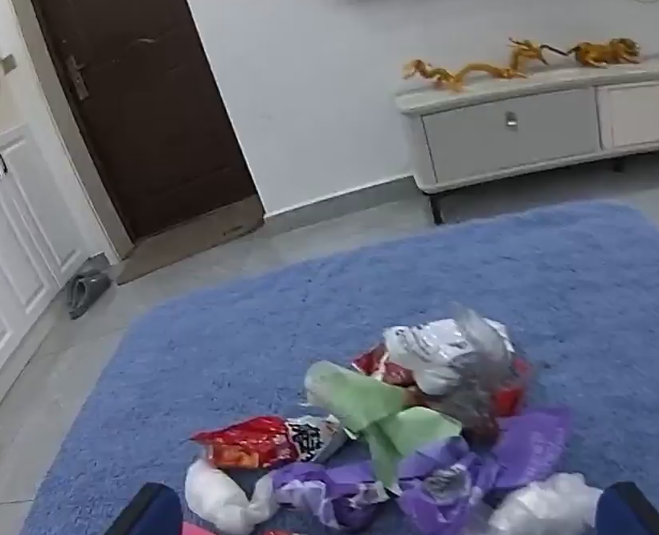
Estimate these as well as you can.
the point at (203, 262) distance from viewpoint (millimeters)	2049
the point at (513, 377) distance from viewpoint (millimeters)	247
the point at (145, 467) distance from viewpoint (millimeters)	353
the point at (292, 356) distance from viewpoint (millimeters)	413
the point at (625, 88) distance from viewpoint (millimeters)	1331
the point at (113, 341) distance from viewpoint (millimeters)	1728
